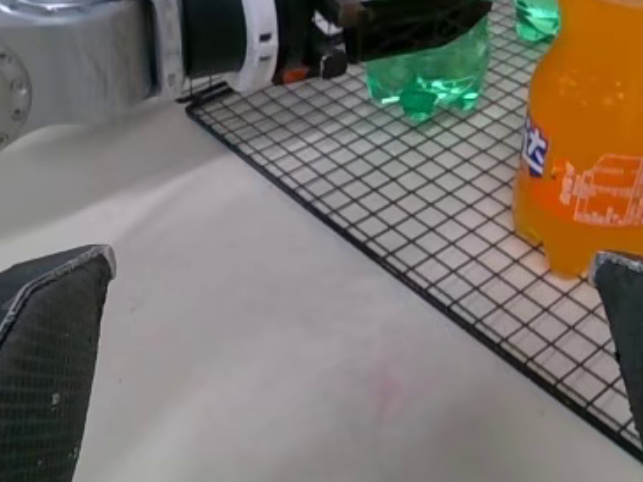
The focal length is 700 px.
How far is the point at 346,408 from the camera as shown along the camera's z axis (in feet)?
0.80

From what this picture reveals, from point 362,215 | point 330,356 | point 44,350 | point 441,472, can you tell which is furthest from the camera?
point 362,215

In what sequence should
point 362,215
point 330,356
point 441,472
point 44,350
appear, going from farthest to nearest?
point 362,215 → point 330,356 → point 441,472 → point 44,350

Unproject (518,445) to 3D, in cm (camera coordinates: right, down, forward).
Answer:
(6.4, 6.6, 22.7)

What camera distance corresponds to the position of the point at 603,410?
0.767 feet

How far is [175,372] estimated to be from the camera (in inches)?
10.15

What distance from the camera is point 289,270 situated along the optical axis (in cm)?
29.6

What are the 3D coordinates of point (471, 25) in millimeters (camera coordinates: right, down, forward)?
(71, -103, 333)

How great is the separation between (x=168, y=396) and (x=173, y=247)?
0.08 m

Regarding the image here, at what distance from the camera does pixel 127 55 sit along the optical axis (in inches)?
9.92

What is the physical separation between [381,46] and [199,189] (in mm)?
111

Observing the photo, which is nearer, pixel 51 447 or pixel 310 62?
pixel 51 447

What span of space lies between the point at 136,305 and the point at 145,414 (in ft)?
0.18

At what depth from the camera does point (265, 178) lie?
1.134 ft

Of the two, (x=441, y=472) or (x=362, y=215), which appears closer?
(x=441, y=472)

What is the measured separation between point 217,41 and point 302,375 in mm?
134

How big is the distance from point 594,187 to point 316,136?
156 mm

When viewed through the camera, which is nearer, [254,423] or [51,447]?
[51,447]

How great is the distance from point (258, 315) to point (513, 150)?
16.1 cm

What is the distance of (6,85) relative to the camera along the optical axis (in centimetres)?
22.8

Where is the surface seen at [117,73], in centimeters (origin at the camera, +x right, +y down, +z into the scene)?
(-7.5, -6.2, 25.2)

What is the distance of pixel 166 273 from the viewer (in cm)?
29.7

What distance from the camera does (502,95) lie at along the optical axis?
1.280 ft
